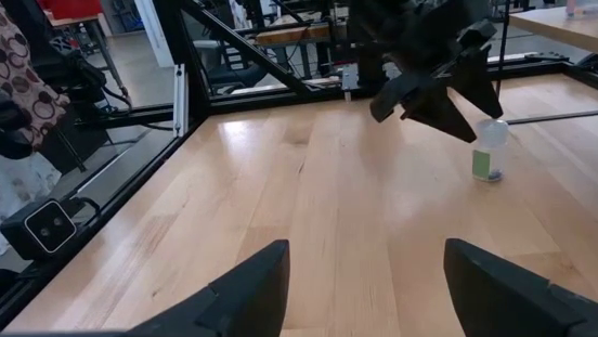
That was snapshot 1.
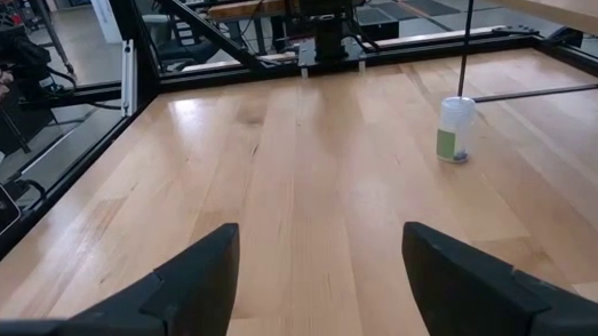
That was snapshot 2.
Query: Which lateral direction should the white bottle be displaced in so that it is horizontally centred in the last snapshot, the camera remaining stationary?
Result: left
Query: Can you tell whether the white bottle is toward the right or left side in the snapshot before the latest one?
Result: right
